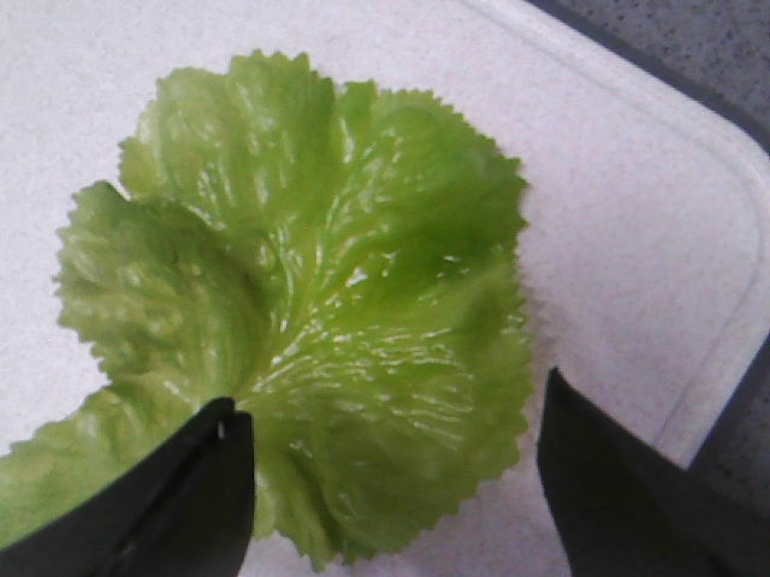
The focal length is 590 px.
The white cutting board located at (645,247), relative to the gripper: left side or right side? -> right
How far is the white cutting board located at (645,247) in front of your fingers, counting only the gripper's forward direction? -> about 5.6 cm
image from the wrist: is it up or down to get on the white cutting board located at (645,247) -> up
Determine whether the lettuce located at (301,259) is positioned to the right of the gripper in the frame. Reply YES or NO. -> NO
